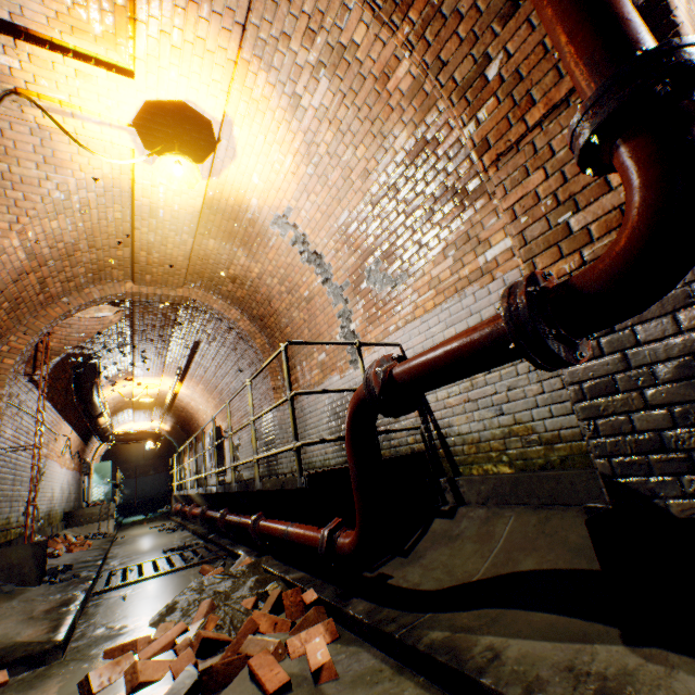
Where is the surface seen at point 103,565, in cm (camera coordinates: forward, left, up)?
(625, 438, -391)

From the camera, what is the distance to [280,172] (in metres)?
4.36

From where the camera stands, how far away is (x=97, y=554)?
680 centimetres

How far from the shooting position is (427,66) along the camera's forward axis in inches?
94.2

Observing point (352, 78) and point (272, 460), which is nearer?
point (352, 78)

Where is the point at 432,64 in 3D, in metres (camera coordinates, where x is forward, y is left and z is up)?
(2.37, -0.58, 1.93)

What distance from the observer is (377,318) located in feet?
14.5

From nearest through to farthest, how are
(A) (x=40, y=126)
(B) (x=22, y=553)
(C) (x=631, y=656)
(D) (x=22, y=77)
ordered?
(C) (x=631, y=656) → (D) (x=22, y=77) → (A) (x=40, y=126) → (B) (x=22, y=553)

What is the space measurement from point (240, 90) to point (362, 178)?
4.98ft

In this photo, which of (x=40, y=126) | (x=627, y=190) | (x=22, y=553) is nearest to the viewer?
(x=627, y=190)

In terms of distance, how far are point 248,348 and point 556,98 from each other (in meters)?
7.26

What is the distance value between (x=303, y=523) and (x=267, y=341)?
15.1 ft

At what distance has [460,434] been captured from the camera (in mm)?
3330

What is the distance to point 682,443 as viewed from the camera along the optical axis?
147 cm

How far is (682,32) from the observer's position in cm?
195

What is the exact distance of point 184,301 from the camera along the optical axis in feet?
23.1

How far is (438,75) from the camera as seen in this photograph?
93.5 inches

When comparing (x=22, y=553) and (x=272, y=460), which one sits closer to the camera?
(x=22, y=553)

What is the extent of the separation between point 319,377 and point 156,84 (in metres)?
4.15

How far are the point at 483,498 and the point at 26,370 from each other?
7947mm

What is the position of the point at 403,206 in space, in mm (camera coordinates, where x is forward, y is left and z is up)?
(3750, -604, 1518)

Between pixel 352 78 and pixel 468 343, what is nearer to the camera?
pixel 468 343

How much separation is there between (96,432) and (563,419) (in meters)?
16.5
